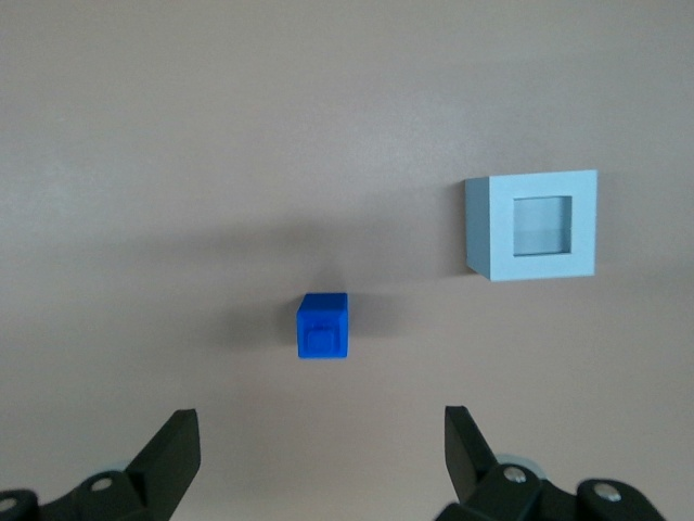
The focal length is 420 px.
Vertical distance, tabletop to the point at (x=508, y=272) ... 8.1 cm
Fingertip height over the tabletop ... 28.6 cm
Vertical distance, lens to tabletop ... 43.1 cm
